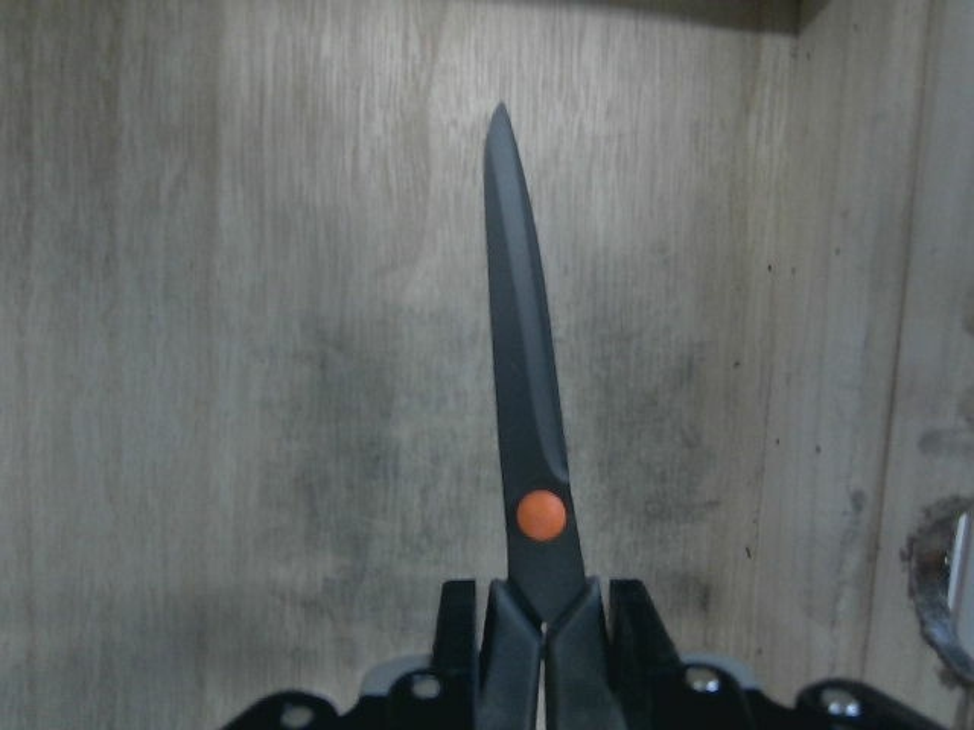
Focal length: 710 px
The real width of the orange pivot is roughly 1.0 centimeters.
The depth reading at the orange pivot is 14.1 centimeters.
